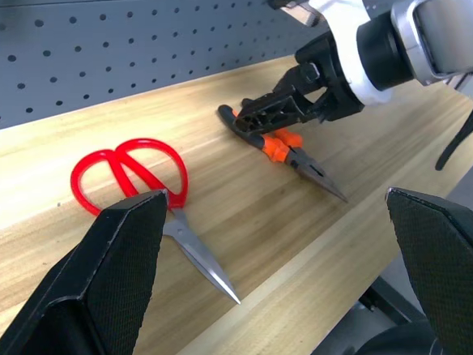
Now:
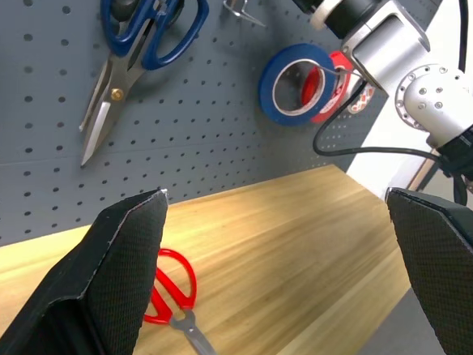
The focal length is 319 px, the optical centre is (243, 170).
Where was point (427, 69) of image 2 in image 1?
out of view
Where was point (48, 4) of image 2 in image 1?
out of view
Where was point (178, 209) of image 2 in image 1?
[166, 94]
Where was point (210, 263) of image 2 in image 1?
[207, 154]
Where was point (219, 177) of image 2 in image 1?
[215, 51]
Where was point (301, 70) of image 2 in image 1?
out of view
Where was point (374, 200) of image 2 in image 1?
hidden
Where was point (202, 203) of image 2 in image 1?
[198, 85]
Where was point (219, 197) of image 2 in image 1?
[219, 78]
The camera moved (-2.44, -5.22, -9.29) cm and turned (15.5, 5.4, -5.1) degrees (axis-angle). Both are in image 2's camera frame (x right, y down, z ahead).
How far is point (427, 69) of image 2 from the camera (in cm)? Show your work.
In image 1: out of view, so can't triangulate
Depth ≈ 25.8 cm
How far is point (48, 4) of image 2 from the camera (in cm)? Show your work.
In image 1: out of view, so can't triangulate
Depth ≈ 22.9 cm
